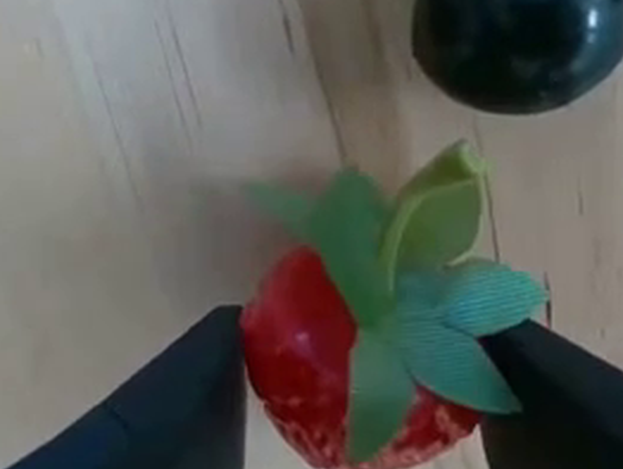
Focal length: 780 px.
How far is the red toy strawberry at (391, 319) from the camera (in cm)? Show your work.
True span: about 3.7 cm
Edges: (357, 171), (423, 459)
Apparent span = sqrt((423 - 357)^2 + (459 - 171)^2) = 295 px
Distance = focal length * true span / apparent span = 780 * 3.7 / 295 = 9.8 cm
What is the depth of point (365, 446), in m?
0.090
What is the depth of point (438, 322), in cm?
9.2
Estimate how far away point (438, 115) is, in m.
0.102
